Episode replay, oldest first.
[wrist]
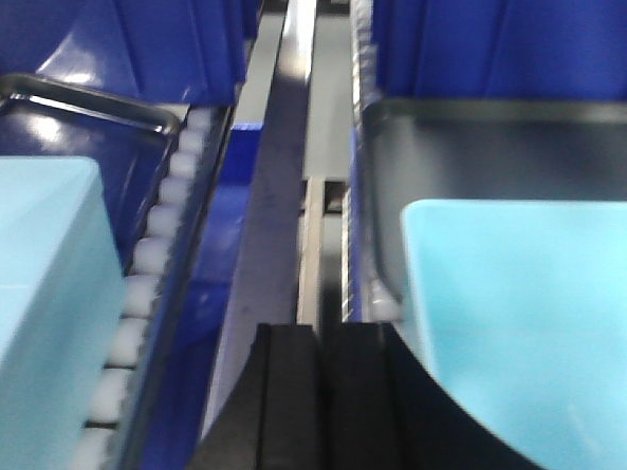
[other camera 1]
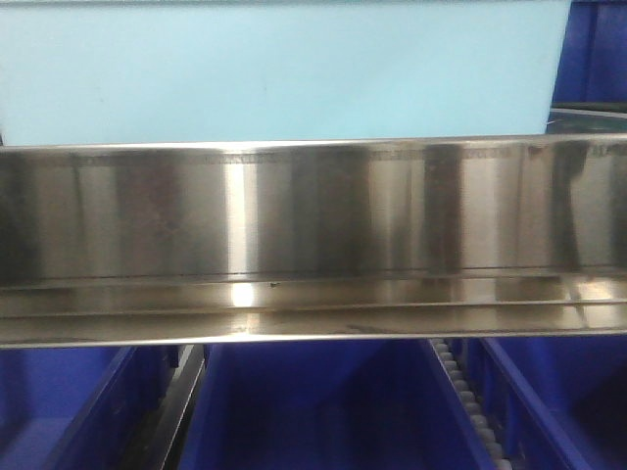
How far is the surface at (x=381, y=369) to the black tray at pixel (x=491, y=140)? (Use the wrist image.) 408 mm.
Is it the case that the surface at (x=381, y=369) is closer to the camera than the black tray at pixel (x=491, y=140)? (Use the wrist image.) Yep.
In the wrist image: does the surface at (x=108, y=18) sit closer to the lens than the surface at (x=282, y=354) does Nope.
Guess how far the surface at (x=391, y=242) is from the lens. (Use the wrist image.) 381 mm.
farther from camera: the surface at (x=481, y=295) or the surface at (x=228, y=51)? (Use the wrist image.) The surface at (x=228, y=51).
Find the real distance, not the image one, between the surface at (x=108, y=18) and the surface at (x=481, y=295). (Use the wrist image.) 383 mm.
